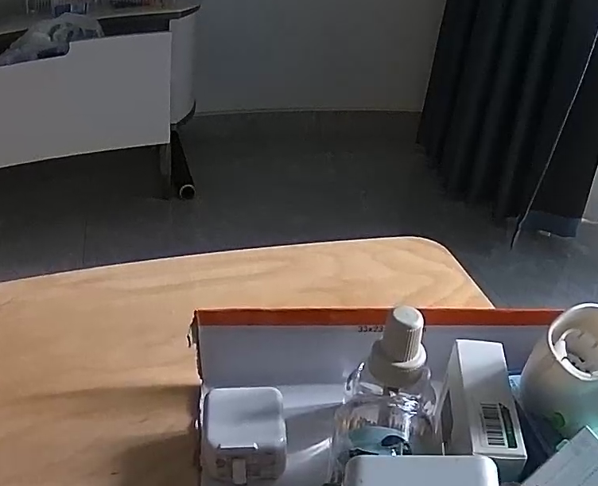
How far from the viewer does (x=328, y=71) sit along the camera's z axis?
1.661m

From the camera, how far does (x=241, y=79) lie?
162.4 centimetres

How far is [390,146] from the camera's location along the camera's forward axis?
1.715 m

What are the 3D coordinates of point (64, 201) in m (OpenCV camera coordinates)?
(-0.563, -0.118, 1.355)

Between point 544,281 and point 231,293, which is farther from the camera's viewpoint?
point 544,281

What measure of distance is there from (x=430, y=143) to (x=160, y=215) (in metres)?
0.771

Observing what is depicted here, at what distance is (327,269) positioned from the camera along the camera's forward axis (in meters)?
0.449

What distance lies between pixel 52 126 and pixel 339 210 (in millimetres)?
660

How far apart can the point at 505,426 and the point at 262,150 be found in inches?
56.59

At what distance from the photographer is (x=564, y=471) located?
21.2 centimetres

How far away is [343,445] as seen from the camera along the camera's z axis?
10.05 inches

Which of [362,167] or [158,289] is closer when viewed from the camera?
[158,289]

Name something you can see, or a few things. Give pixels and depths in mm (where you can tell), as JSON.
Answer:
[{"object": "clear glass bottle", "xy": [387, 404]}, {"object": "orange-rimmed cardboard tray", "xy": [346, 319], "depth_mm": 323}, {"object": "white cylindrical cup", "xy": [580, 364]}]

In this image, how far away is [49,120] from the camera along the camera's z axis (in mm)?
1080

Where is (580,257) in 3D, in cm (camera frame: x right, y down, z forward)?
(64.7, 1.7, 127.3)

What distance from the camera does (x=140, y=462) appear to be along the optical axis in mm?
286

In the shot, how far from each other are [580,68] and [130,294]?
1.015 metres
